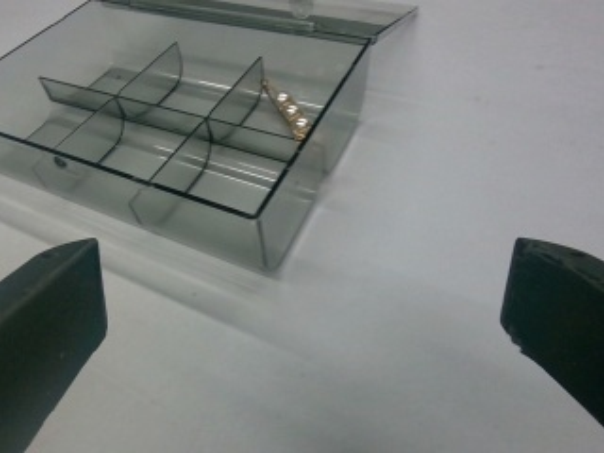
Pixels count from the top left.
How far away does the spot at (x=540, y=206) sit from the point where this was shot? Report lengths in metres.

~0.19 m

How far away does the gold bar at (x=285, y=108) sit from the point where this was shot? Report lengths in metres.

~0.23 m

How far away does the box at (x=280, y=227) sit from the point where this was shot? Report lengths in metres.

~0.16 m

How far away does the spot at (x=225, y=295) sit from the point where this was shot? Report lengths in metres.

~0.16 m

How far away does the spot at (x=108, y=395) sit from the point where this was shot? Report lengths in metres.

~0.14 m

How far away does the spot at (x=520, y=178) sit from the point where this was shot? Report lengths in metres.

~0.20 m

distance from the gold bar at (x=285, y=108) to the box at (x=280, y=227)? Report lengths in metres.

~0.10 m

